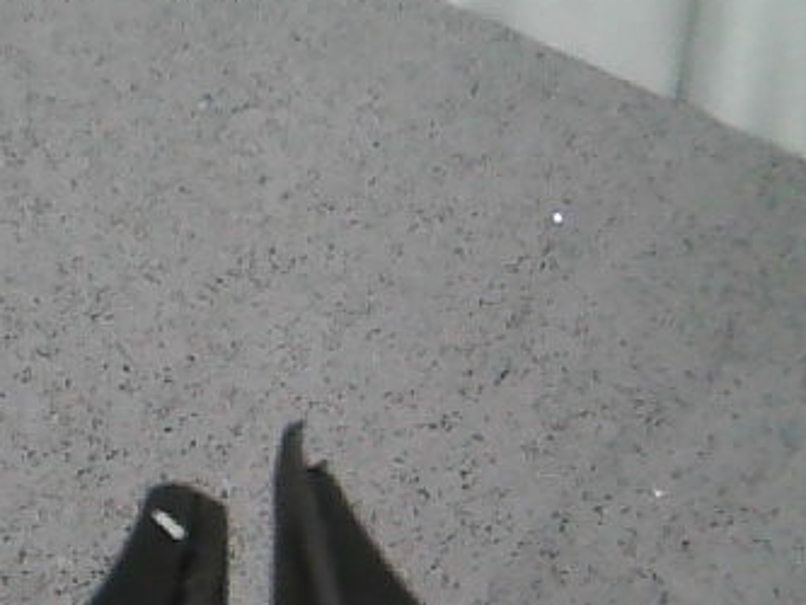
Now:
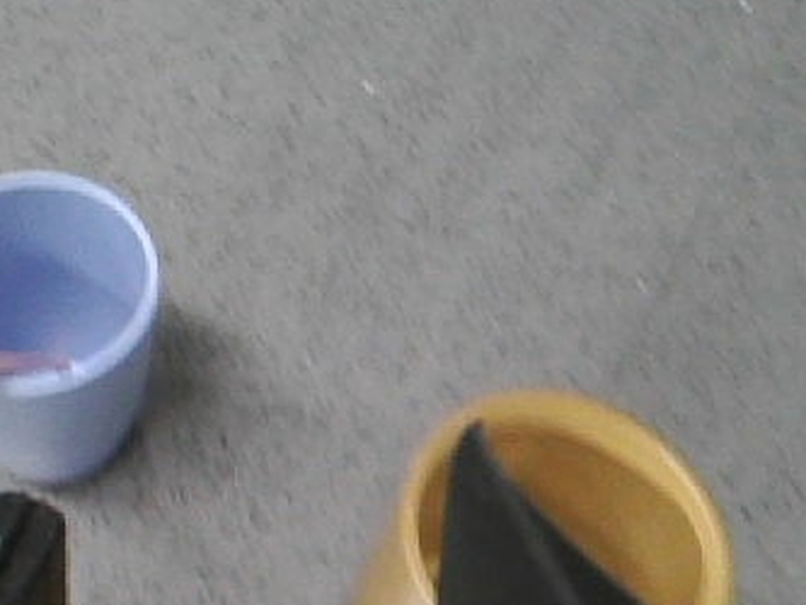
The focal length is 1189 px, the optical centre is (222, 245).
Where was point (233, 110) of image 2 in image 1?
[479, 510]
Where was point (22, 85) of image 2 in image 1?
[205, 452]
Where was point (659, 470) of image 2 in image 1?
out of view
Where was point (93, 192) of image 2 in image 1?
out of view
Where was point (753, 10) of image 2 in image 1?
out of view
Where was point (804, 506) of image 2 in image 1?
out of view
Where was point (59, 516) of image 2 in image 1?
on the gripper
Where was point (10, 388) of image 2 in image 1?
out of view
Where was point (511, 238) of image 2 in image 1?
out of view
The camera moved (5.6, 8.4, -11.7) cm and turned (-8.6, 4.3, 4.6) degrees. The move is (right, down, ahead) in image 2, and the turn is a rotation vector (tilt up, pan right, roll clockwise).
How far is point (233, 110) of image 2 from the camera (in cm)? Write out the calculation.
Match in image 1: (479, 510)
Lens distortion: small
With the camera's turn undone = (479, 510) rotated by (8.6, -4.3, -4.6) degrees = (395, 308)
Disparity in y = 308 − 110 = 198 px
Pixels from centre = 308 − 245 = 63 px
Depth = (focal length × move down − pixels from centre × move ahead) / disparity = (1189 × 8.4 − 63 × (-11.7)) / 198 = (9987.6 − (-737.1)) / 198 = 10724.7 / 198 = 54.2 cm
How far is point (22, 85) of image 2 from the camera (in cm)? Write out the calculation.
Match in image 1: (205, 452)
Lens distortion: small
With the camera's turn undone = (205, 452) rotated by (8.6, -4.3, -4.6) degrees = (126, 276)
Disparity in y = 276 − 85 = 191 px
Pixels from centre = 276 − 245 = 31 px
Depth = (focal length × move down − pixels from centre × move ahead) / disparity = (1189 × 8.4 − 31 × (-11.7)) / 191 = (9987.6 − (-362.7)) / 191 = 10350.3 / 191 = 54.2 cm
